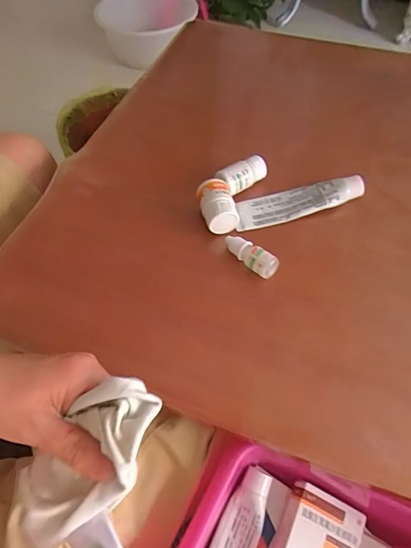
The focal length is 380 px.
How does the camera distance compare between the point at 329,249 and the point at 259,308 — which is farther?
the point at 329,249

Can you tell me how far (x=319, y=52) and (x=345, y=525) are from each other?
630 millimetres

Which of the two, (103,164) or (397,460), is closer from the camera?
(397,460)

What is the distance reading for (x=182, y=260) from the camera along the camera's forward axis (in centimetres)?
35.8

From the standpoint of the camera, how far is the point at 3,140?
1.495 feet

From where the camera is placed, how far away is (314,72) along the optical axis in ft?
2.099

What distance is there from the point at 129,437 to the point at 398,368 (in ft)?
0.709

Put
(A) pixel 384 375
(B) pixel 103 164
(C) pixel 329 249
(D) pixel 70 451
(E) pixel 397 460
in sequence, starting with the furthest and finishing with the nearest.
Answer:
1. (B) pixel 103 164
2. (C) pixel 329 249
3. (A) pixel 384 375
4. (E) pixel 397 460
5. (D) pixel 70 451

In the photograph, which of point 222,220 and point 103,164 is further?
point 103,164

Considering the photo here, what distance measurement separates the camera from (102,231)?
39.0 cm

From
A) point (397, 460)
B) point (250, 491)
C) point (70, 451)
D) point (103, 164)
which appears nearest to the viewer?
point (70, 451)

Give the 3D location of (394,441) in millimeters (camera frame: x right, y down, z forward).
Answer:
(137, 122, 276)

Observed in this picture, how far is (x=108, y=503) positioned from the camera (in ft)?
0.725

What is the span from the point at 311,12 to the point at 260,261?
5.764 ft

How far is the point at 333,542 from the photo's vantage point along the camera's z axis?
317 millimetres

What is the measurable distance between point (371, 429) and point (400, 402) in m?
0.031

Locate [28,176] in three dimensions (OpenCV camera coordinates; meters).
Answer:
(-0.219, -0.120, 0.470)

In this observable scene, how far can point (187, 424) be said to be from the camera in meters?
0.337

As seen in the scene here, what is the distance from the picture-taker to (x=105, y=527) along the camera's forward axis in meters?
0.214

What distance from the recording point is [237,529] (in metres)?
0.329

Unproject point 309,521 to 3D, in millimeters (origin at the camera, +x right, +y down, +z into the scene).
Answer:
(88, 208, 319)

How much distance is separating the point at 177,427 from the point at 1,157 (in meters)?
0.374

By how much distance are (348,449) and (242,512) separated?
12.0 centimetres
